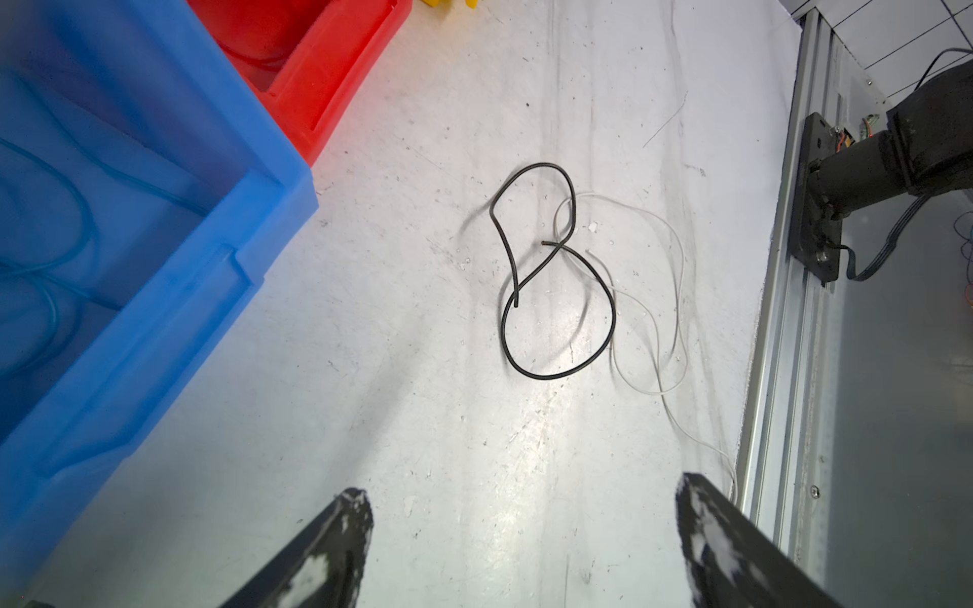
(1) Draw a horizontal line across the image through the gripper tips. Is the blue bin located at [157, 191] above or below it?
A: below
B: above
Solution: B
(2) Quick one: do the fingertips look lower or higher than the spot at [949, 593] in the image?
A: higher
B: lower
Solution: A
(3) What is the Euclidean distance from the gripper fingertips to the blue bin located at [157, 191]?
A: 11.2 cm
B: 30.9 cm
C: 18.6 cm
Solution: C
